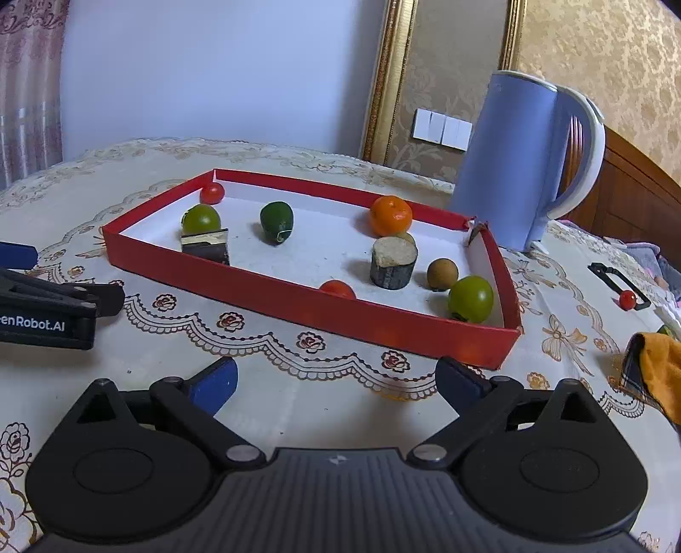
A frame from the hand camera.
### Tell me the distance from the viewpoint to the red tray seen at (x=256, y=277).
18.3 cm

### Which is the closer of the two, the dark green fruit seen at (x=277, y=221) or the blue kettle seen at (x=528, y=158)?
the dark green fruit

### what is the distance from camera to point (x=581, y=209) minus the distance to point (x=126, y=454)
78.7 cm

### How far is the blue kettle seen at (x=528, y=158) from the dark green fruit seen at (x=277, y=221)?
30.5 cm

